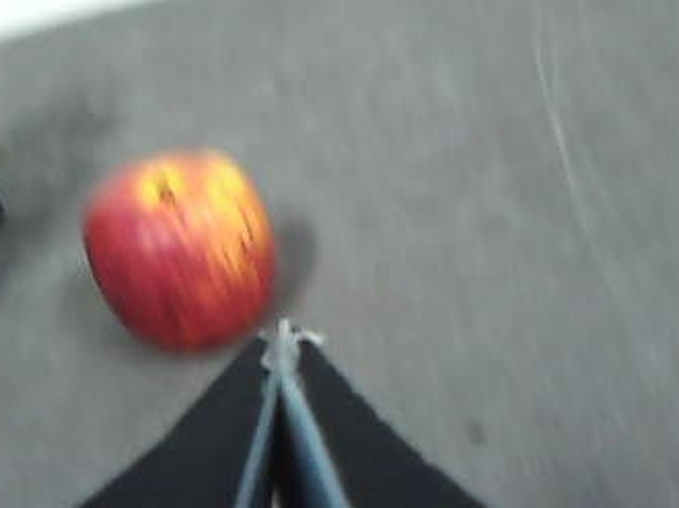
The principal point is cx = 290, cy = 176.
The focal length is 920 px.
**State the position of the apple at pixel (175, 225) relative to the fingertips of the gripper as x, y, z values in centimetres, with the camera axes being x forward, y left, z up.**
(21.1, 4.2, 0.8)

